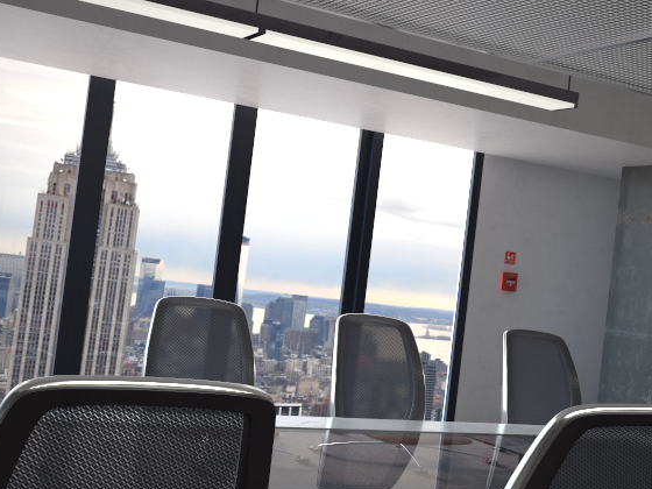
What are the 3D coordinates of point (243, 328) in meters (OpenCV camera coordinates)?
(-0.35, 0.37, 4.49)

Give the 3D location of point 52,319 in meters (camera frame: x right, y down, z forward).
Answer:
(-1.98, 0.55, 7.60)

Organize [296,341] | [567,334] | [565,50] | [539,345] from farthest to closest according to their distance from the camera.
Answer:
1. [567,334]
2. [296,341]
3. [539,345]
4. [565,50]

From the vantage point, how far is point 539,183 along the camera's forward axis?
9482 millimetres

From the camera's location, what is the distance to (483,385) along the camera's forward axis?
9.26 metres

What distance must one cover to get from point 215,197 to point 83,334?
146cm

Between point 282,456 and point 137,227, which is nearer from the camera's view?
point 282,456

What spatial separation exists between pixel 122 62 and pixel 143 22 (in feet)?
3.24

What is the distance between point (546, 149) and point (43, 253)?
400 centimetres

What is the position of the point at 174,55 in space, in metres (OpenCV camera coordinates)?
(-0.92, -1.15, 6.32)

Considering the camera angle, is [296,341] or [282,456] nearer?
[282,456]

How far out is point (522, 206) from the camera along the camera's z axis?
9.39 m

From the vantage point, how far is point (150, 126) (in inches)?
311

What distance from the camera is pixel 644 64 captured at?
410 centimetres

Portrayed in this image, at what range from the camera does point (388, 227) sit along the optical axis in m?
8.79

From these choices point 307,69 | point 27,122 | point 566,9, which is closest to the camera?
point 566,9

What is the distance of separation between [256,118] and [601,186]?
3587 mm

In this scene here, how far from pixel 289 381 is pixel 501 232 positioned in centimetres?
240

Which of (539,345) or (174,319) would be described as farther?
(539,345)

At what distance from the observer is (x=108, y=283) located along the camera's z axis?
25.5 feet

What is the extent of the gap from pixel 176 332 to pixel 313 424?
772 millimetres

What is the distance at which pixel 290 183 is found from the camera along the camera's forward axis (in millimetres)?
8425

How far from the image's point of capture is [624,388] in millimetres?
8478
